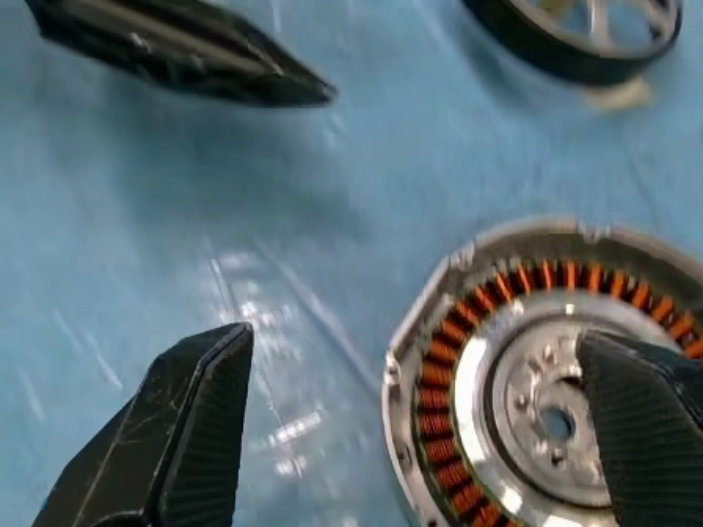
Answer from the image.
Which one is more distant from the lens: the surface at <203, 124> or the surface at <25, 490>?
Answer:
Of the surface at <203, 124> and the surface at <25, 490>, the one farther from the camera is the surface at <203, 124>.
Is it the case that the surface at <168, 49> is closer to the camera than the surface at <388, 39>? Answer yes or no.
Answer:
Yes
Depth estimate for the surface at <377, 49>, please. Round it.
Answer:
The z-distance from the camera to the surface at <377, 49> is 23cm.
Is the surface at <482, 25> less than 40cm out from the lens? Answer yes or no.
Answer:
Yes
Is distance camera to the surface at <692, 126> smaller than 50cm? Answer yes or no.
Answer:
Yes
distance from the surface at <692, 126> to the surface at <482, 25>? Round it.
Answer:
The segment joining the surface at <692, 126> and the surface at <482, 25> has a length of 8cm.
